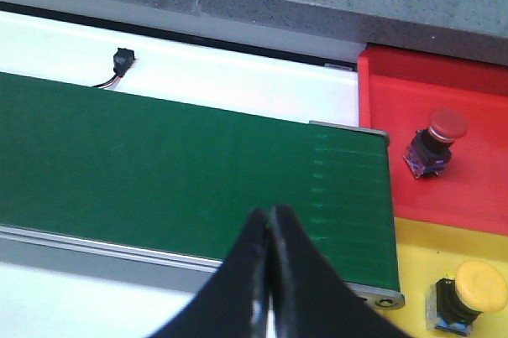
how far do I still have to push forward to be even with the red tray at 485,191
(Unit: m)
0.281 m.
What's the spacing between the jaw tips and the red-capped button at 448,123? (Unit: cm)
32.4 cm.
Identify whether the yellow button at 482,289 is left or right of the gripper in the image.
Right.
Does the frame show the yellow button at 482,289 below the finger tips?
Yes.
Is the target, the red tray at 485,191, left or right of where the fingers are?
Right.
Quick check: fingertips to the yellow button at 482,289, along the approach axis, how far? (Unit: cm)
13.1 cm.
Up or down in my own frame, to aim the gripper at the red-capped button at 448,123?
Down.
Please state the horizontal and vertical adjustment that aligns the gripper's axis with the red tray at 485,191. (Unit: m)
0.228 m right, 0.144 m down.
